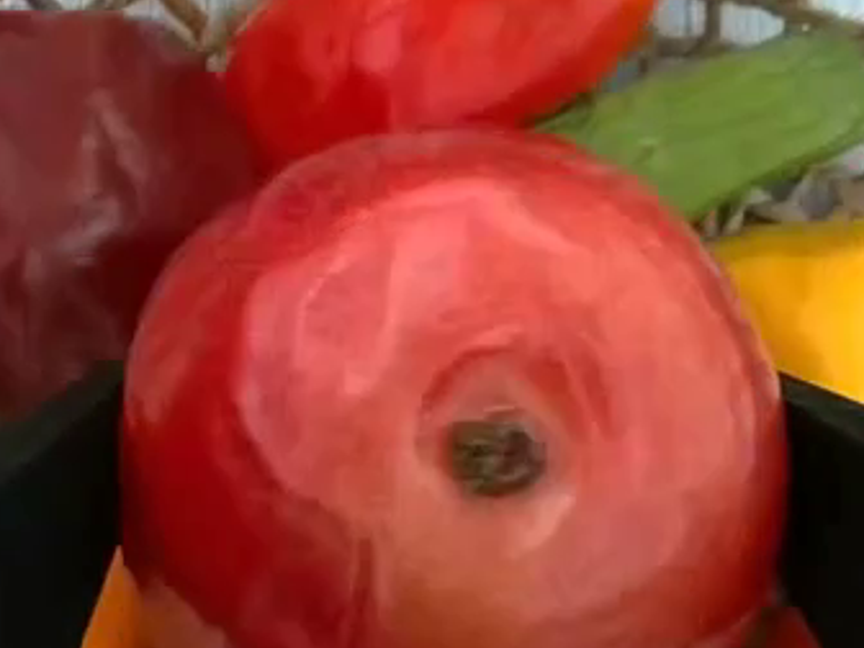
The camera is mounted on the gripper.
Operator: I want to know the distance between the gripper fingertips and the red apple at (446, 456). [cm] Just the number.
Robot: 3.1
